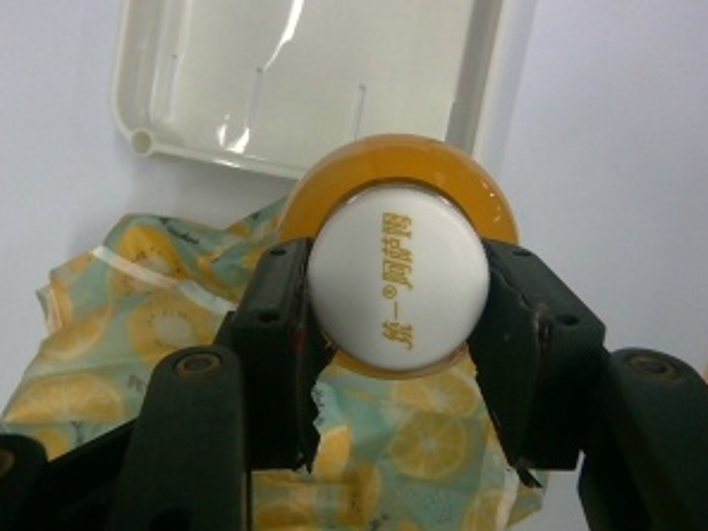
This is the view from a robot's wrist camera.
Of the spot at [438, 25] and the spot at [65, 515], the more distant from the viewpoint is the spot at [438, 25].
distance from the spot at [65, 515] to the spot at [527, 118] is roughly two hundred ninety-five millimetres
Of the spot at [218, 527] and the spot at [84, 204], the one nearer the lens is the spot at [218, 527].
The z-distance from the camera to the spot at [572, 355] is seventy-four millimetres.
